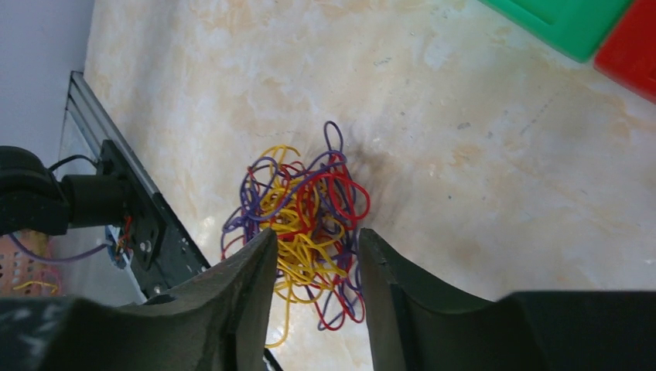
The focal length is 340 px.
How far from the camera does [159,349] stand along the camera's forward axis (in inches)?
1.75

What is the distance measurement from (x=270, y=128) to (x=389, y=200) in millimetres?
114

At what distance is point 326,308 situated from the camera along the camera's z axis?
0.744ft

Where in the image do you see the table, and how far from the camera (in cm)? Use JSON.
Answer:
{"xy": [479, 162], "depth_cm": 16.3}

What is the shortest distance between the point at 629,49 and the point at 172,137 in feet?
1.198

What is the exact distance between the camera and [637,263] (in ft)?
0.417

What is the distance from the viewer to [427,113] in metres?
0.178

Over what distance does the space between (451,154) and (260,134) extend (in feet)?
0.499

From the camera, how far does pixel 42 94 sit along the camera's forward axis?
564 millimetres

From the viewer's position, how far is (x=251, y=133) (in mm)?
272

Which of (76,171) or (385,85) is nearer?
(385,85)

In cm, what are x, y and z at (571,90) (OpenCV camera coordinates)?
(10.2, -4.1, 13.8)

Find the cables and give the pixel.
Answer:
(309, 197)

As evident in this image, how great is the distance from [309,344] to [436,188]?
14.6 cm

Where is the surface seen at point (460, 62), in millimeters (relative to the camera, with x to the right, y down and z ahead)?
(66, -62, 166)

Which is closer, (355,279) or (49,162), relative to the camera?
(355,279)

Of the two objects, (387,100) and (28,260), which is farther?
(28,260)

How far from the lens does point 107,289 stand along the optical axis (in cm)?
48.3

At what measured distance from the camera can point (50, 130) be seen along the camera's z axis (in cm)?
60.1
